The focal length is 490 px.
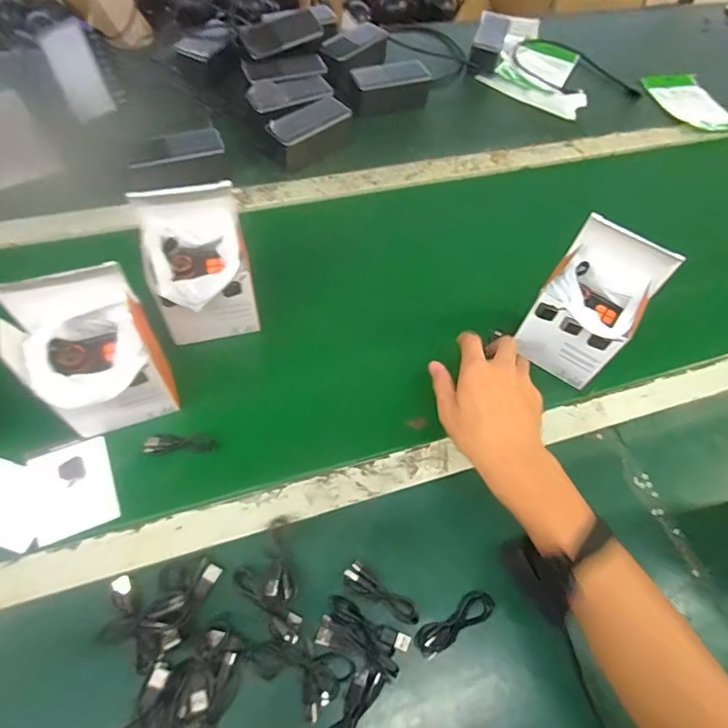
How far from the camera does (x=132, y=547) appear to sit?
437 millimetres

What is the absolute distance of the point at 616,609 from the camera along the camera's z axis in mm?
350

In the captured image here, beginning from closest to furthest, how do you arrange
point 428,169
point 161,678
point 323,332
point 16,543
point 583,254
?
1. point 161,678
2. point 16,543
3. point 583,254
4. point 323,332
5. point 428,169

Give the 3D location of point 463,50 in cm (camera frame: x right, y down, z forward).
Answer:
(18.7, -59.2, 92.6)

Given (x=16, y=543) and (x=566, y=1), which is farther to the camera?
(x=566, y=1)

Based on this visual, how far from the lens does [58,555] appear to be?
0.432m

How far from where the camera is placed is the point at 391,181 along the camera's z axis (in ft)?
2.401

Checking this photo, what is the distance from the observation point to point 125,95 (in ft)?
2.284

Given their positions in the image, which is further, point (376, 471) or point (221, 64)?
point (221, 64)

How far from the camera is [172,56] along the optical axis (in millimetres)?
734

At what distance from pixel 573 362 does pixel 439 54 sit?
673 millimetres

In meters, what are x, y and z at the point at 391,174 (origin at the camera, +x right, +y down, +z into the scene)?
(0.042, -0.285, 0.738)

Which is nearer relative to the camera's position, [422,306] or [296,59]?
[422,306]

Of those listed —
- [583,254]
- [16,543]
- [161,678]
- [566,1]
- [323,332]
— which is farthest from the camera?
[566,1]

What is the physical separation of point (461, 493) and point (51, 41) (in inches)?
30.68

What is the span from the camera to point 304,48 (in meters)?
0.779

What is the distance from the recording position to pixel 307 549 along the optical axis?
44.9cm

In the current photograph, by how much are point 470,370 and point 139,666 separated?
0.368 meters

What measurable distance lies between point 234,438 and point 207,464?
42 mm

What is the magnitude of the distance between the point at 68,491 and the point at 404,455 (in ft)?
1.075

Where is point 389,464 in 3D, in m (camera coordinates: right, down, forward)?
(0.027, 0.104, 0.504)

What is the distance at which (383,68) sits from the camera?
794 millimetres

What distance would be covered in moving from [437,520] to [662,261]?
338 mm
